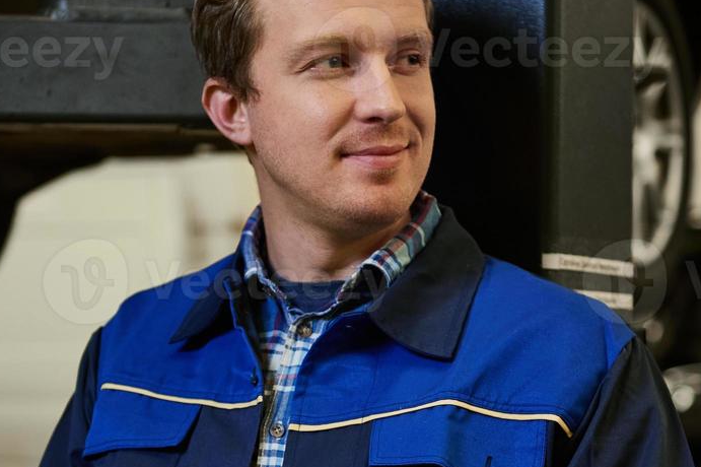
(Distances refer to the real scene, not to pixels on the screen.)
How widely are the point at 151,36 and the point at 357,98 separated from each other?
61cm

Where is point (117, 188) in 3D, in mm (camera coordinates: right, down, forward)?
(-1084, -208, 7695)

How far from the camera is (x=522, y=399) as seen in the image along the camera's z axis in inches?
66.7

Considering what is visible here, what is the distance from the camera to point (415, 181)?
72.2 inches

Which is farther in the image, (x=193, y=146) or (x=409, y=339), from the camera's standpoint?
(x=193, y=146)

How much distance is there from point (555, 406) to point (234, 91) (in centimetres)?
57

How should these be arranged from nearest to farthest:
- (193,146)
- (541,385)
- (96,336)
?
(541,385), (96,336), (193,146)

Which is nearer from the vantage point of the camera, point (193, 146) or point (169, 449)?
point (169, 449)

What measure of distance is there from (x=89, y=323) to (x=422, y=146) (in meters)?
6.04

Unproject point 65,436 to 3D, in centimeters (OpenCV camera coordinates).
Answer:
(-35, 25, 203)

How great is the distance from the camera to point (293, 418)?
1.79m

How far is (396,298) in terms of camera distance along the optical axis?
70.2 inches

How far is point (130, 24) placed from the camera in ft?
7.67

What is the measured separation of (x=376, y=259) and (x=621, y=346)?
0.29 m

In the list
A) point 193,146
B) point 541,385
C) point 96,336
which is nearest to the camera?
point 541,385

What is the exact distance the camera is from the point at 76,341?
7.48 m

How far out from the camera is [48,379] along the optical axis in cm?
743

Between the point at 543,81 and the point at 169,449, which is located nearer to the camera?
the point at 169,449

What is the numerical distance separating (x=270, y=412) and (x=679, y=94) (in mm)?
2339

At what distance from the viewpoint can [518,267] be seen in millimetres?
2094

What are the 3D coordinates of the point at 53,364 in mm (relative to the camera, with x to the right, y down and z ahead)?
(-1340, 594, 7437)

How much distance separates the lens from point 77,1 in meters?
2.39

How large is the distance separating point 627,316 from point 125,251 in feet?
17.6
